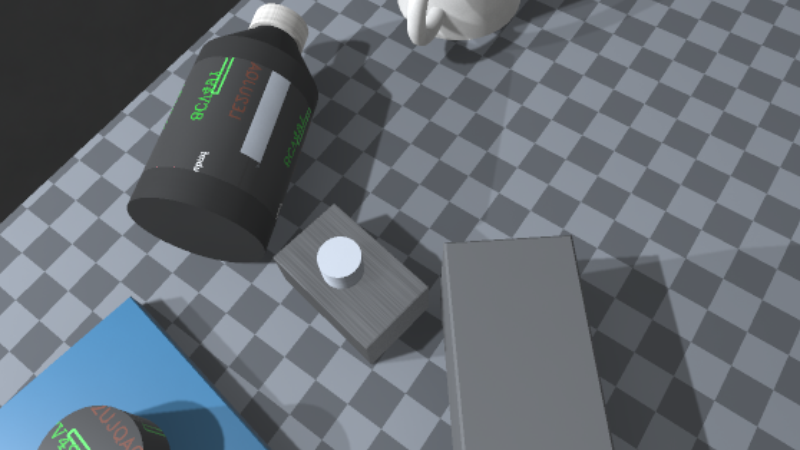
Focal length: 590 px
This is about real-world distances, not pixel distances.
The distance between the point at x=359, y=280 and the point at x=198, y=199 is 7 cm.
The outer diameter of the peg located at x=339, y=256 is 2 cm.
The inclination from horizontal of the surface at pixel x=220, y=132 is 15°.
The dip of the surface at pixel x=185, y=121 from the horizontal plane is 18°.
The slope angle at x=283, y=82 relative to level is 46°.
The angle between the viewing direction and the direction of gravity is 26°.
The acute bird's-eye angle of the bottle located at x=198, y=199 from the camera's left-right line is 78°.
